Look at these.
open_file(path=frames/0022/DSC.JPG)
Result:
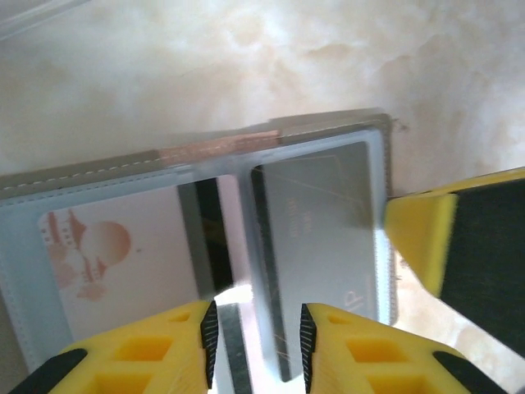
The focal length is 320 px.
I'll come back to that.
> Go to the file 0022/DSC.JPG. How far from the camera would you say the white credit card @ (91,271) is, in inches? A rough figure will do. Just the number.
3
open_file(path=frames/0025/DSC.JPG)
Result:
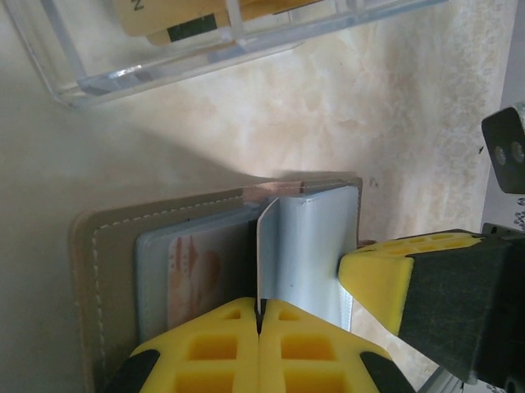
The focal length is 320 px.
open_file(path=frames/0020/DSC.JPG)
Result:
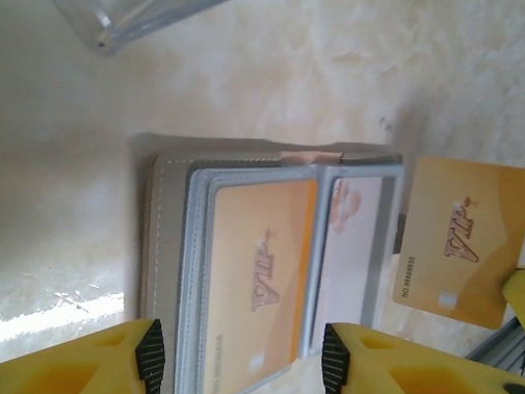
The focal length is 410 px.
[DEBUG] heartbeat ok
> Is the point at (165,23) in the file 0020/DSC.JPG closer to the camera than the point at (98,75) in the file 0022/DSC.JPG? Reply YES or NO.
NO
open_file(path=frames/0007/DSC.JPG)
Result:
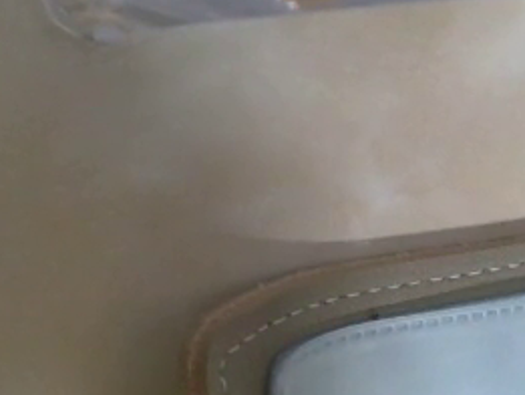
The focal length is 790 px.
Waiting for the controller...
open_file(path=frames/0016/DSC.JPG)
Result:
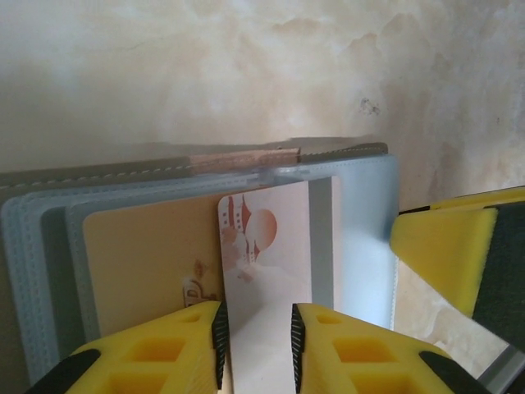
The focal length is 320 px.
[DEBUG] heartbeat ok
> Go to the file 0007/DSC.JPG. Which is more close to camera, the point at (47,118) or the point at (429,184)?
point at (47,118)
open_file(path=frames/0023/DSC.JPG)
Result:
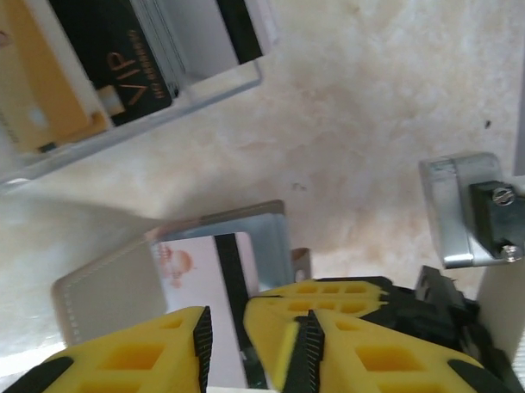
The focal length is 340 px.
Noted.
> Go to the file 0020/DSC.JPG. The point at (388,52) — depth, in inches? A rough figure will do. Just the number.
8
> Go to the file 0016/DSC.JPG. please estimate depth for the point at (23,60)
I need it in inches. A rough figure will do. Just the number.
3
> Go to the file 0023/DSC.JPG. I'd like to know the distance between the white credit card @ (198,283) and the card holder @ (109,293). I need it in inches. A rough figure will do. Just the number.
2
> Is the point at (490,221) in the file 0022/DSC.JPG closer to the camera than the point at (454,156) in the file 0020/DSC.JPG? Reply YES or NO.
YES
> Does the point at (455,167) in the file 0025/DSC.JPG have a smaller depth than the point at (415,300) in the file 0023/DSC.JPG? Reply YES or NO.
NO
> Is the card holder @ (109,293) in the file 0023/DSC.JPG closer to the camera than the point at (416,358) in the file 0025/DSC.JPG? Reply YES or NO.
YES
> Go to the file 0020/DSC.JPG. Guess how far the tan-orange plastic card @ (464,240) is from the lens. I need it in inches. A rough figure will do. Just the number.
9
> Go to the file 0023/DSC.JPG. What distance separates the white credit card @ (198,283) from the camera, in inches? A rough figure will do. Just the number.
7
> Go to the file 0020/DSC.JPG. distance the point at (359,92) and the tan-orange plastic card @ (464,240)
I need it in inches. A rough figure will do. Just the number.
4
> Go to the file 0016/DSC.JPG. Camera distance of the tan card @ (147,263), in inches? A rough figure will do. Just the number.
3
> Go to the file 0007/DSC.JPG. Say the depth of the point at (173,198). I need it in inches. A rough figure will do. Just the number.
3
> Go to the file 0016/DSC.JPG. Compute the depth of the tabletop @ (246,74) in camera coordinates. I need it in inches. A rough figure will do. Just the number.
4
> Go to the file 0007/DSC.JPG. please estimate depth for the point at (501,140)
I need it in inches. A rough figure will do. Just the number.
4
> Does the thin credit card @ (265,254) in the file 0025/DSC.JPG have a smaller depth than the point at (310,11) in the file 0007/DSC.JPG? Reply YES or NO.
NO
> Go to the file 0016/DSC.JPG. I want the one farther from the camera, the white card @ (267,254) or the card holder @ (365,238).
card holder
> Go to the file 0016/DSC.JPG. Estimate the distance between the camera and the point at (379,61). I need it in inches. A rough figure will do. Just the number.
6
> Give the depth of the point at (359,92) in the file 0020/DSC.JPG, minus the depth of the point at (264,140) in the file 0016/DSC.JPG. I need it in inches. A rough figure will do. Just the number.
4
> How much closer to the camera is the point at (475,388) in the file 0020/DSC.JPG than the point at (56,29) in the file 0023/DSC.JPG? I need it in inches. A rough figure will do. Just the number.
2
